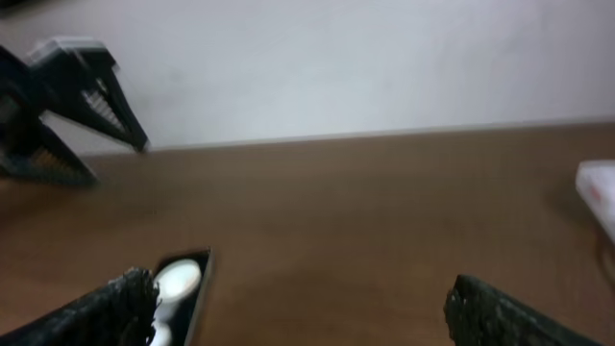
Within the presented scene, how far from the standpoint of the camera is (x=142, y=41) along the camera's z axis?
683 millimetres

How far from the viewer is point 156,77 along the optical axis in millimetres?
718

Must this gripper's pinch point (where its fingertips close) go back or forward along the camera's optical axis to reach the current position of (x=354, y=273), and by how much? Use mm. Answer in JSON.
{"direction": "forward", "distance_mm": 230}

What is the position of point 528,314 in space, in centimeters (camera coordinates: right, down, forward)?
(4.8, 3.1, 6.6)

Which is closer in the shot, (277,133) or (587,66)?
(587,66)

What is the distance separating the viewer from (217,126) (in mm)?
734

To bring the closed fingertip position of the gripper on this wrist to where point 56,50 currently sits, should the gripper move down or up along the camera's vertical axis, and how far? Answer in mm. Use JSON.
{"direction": "up", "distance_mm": 133}

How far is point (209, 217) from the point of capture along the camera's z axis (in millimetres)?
481

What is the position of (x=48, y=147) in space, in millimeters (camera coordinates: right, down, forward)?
(-258, -25, 311)

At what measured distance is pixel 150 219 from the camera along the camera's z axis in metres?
0.516

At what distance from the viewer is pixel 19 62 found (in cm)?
24.7

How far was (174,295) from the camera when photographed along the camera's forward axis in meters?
0.341

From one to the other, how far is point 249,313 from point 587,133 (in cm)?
55.0

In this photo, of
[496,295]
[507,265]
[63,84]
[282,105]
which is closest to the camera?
[496,295]

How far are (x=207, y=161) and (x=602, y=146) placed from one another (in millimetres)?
680

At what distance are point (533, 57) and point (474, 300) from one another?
1.800 ft

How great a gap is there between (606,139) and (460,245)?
1.039ft

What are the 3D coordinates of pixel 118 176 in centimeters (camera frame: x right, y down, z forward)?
(-43.4, 1.0, 72.3)

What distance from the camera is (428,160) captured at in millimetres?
498

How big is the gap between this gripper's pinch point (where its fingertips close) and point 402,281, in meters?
0.241

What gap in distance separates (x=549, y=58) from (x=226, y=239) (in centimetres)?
55.4

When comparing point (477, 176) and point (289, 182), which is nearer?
point (477, 176)

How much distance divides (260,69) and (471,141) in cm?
41.5

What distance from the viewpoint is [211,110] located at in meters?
0.716

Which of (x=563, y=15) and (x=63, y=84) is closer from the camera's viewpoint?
(x=63, y=84)

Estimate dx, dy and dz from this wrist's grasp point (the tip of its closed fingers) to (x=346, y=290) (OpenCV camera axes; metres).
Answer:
(0.041, 0.083, 0.213)

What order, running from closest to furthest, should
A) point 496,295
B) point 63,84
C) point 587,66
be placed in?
point 496,295 < point 63,84 < point 587,66
